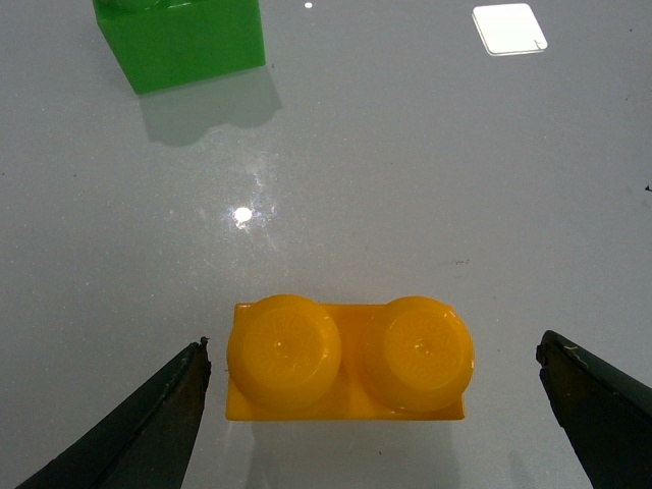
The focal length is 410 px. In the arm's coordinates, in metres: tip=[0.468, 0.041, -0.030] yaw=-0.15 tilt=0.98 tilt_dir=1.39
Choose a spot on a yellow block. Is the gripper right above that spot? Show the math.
Yellow block: at (349, 359)
Going straight down, the gripper lands at: (361, 336)
Error right in the picture ≈ -0.003 m
Error up in the picture ≈ -0.005 m
Picture right, in the arm's axes = (cos(yaw), sin(yaw)) = (cos(-0.15), sin(-0.15)) = (0.989, -0.149)
Picture up, in the arm's axes = (-sin(yaw), cos(yaw)) = (0.149, 0.989)
Move = error right · picture right + error up · picture up = -0.003 · (0.989, -0.149) + (-0.005) · (0.149, 0.989) = (-0.004, -0.004) m
Target = tip + move = (0.468, 0.041) + (-0.004, -0.004) = (0.464, 0.037) m
Distance to move = √((-0.004)² + (-0.004)²) = 0.006 m
Lined up (within 0.02 m)? 0.006 < 0.02, so yes
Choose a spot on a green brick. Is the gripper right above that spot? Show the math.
Green brick: at (181, 42)
Going straight down, the gripper lands at: (361, 336)
Error right in the picture ≈ -0.071 m
Error up in the picture ≈ 0.127 m
Picture right, in the arm's axes = (cos(yaw), sin(yaw)) = (cos(-0.15), sin(-0.15)) = (0.989, -0.149)
Picture up, in the arm's axes = (-sin(yaw), cos(yaw)) = (0.149, 0.989)
Move = error right · picture right + error up · picture up = -0.071 · (0.989, -0.149) + 0.127 · (0.149, 0.989) = (-0.051, 0.136) m
Target = tip + move = (0.468, 0.041) + (-0.051, 0.136) = (0.417, 0.177) m
Distance to move = √((-0.051)² + 0.136²) = 0.145 m
Lined up (within 0.02 m)? 0.145 ≥ 0.02, so no
